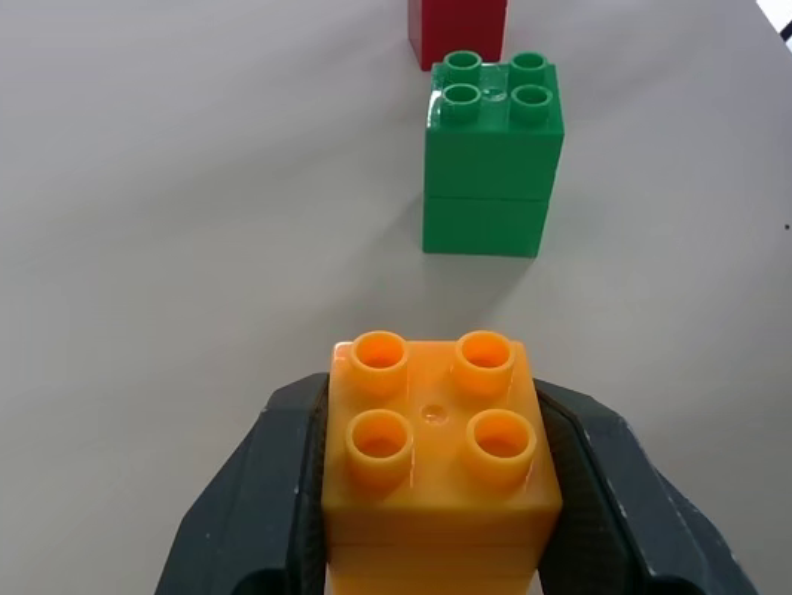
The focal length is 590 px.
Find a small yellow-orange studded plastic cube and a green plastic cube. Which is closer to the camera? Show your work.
Small yellow-orange studded plastic cube: at (440, 472), depth ≈ 7.6 cm
Green plastic cube: at (494, 122), depth ≈ 13.7 cm
Depths: 7.6 < 13.7
Closer: small yellow-orange studded plastic cube
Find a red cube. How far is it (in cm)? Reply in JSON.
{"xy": [440, 26], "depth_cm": 20.9}
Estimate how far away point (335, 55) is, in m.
0.231
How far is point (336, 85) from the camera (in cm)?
21.8
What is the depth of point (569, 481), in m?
0.075
